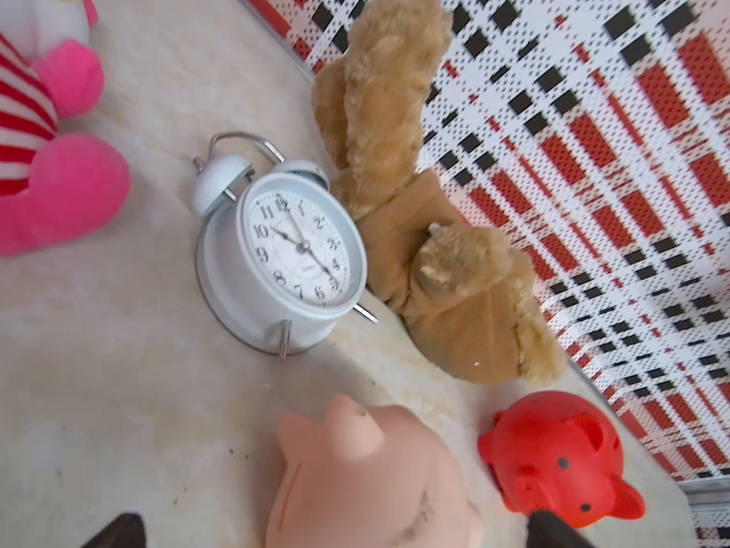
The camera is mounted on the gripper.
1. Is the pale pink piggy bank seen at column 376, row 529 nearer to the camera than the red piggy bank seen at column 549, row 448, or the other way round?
Going with the pale pink piggy bank.
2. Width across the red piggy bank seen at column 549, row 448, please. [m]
0.105 m, roughly.
